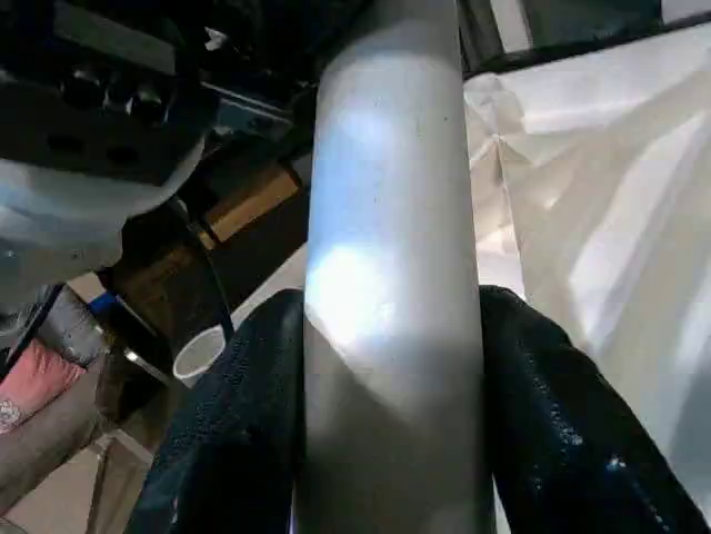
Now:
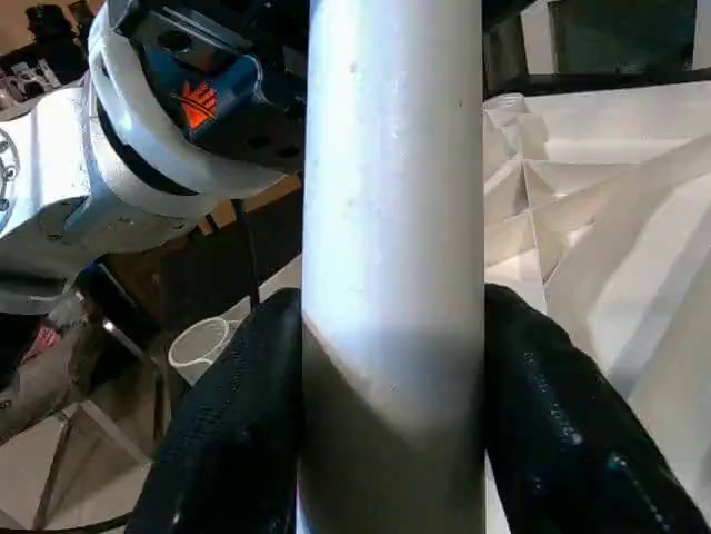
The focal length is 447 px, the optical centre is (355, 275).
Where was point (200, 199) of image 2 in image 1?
moved
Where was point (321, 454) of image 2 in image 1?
moved
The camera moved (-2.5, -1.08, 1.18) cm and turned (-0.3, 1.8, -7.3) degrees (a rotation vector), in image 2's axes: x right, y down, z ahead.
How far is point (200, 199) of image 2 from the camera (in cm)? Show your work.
Match in image 1: it moved, so can't triangulate
Depth: about 19.0 cm
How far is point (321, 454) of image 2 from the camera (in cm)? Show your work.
Match in image 1: it moved, so can't triangulate
Depth: about 8.4 cm
